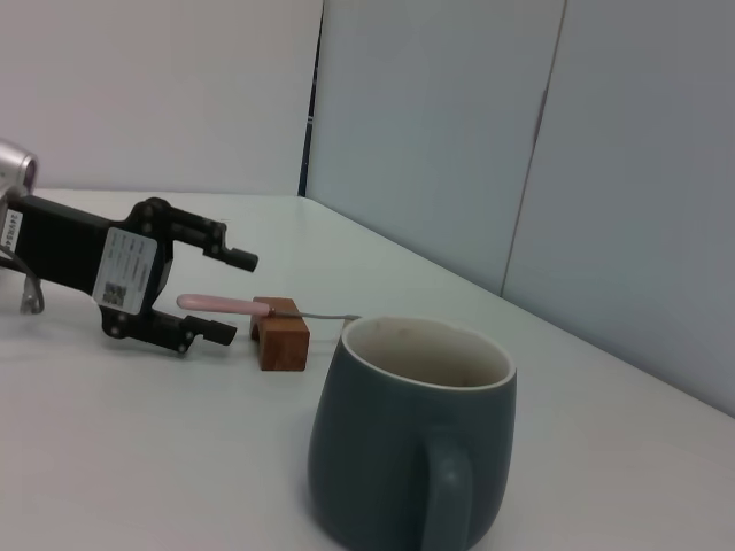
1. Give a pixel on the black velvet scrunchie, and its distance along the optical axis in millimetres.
Black velvet scrunchie not visible.
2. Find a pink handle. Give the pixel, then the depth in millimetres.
(x=215, y=303), 456 millimeters
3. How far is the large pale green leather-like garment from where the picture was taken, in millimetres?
Can't see any large pale green leather-like garment.
